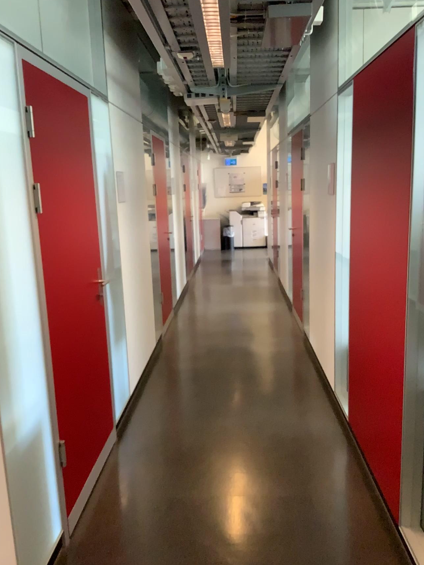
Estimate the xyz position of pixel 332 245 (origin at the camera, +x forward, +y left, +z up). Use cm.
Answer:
(373, -85, 27)

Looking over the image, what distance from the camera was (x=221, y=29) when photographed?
230 centimetres

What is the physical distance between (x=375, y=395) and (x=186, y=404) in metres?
1.62

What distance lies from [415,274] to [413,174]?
404 millimetres

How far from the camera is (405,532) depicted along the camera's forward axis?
223cm

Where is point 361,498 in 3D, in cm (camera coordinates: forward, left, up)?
(263, -75, -109)

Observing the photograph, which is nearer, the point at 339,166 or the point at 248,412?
the point at 339,166

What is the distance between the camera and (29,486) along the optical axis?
6.62 feet

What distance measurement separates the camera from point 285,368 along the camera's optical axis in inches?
177

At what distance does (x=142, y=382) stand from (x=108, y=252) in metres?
1.35

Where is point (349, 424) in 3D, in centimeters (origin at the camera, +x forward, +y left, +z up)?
(335, -88, -91)

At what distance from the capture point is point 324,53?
388 centimetres

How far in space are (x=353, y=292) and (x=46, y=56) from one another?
2409mm

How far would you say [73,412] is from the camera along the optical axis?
2573mm

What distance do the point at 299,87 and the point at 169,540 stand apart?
4.04 meters

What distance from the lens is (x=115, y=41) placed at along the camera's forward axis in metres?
3.54

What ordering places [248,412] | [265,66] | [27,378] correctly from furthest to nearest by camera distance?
[248,412] > [265,66] > [27,378]

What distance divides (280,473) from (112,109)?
2567 mm

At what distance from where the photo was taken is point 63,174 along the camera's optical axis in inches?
99.8

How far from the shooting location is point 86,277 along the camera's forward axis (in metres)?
2.85

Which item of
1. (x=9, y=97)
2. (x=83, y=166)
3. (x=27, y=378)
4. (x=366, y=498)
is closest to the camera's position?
(x=9, y=97)

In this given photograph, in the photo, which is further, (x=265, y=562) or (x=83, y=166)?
(x=83, y=166)

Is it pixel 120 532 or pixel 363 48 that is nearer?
pixel 120 532
